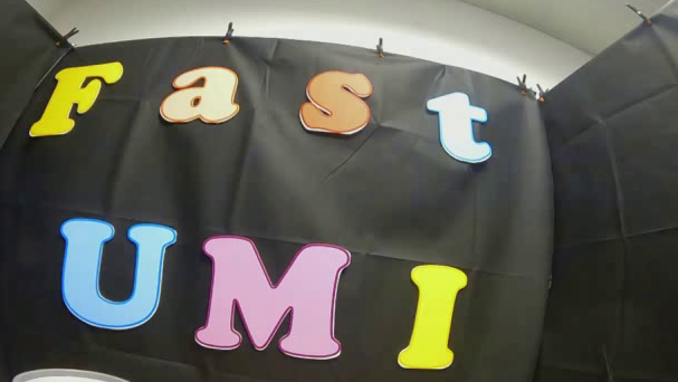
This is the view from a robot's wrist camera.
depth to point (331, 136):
955 mm.
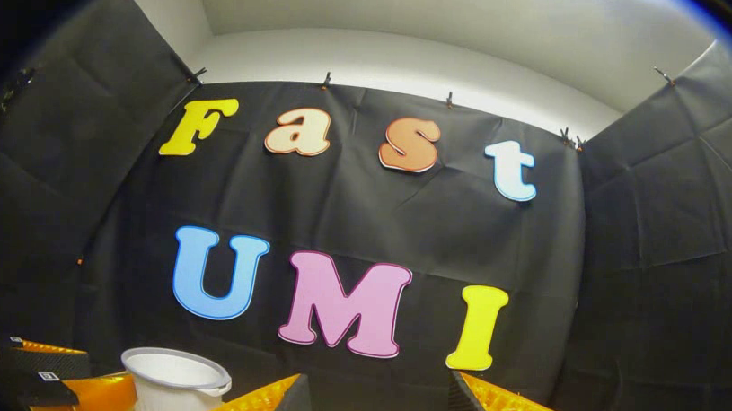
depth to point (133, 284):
688 mm.
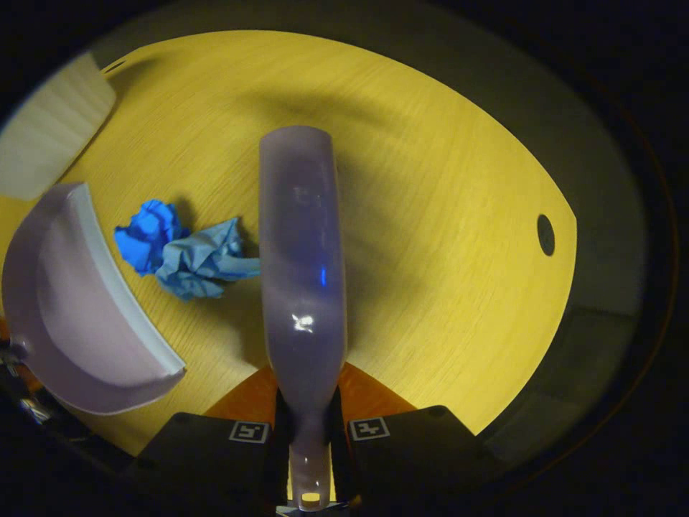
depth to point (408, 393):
140 mm.
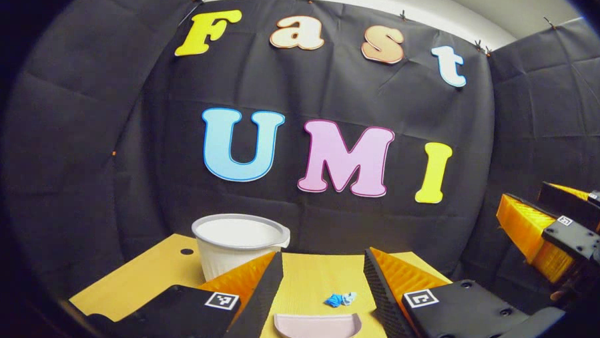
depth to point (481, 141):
842 mm.
